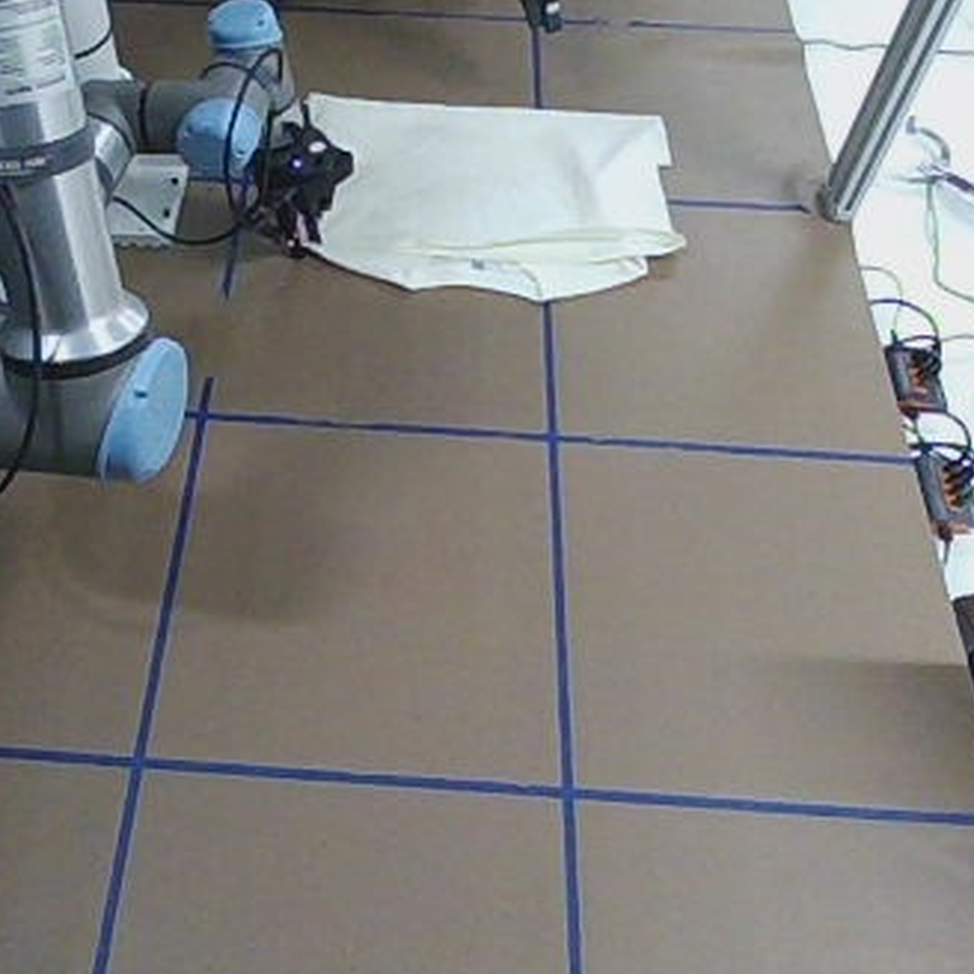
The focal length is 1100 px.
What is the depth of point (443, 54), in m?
1.640
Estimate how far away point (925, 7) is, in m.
1.190
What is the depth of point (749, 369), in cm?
129.6
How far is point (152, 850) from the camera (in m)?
0.976
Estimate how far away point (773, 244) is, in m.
1.413
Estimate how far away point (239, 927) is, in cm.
93.7
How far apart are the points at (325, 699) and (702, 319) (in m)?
0.672
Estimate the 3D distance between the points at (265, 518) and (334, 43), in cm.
84.8
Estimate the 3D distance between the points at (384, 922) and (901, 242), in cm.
120.7
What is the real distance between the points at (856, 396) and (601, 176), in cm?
43.2
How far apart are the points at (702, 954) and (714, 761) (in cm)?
17.2
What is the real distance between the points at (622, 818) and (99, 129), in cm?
82.4
